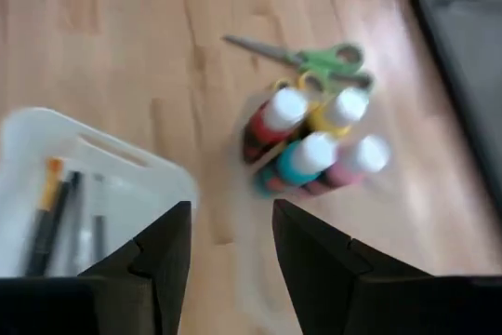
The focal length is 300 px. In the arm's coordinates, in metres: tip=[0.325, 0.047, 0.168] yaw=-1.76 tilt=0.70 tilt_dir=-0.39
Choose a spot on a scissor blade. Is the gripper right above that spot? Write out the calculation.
Scissor blade: pixel (276, 52)
Going straight down, the gripper lands at: (187, 247)
Gap right in the picture ~ 0.102 m
Gap up in the picture ~ 0.230 m
Picture right, in the arm's axes = (cos(yaw), sin(yaw)) = (cos(-1.76), sin(-1.76)) = (-0.188, -0.982)
Picture up, in the arm's axes = (-sin(yaw), cos(yaw)) = (0.982, -0.188)
Move = gap right * picture right + gap up * picture up = 0.102 * (-0.188, -0.982) + 0.230 * (0.982, -0.188) = (0.207, -0.143) m
New position = tip + move = (0.325, 0.047) + (0.207, -0.143) = (0.532, -0.096) m
Distance to move = sqrt(0.207**2 + (-0.143)**2) = 0.252 m
Lined up (within 0.02 m)? 0.252 >= 0.02, so no
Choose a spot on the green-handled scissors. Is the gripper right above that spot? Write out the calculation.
Green-handled scissors: pixel (334, 63)
Going straight down, the gripper lands at: (187, 247)
Gap right in the picture ~ 0.175 m
Gap up in the picture ~ 0.223 m
Picture right, in the arm's axes = (cos(yaw), sin(yaw)) = (cos(-1.76), sin(-1.76)) = (-0.188, -0.982)
Picture up, in the arm's axes = (-sin(yaw), cos(yaw)) = (0.982, -0.188)
Move = gap right * picture right + gap up * picture up = 0.175 * (-0.188, -0.982) + 0.223 * (0.982, -0.188) = (0.186, -0.214) m
New position = tip + move = (0.325, 0.047) + (0.186, -0.214) = (0.511, -0.167) m
Distance to move = sqrt(0.186**2 + (-0.214)**2) = 0.284 m
Lined up (within 0.02 m)? 0.284 >= 0.02, so no
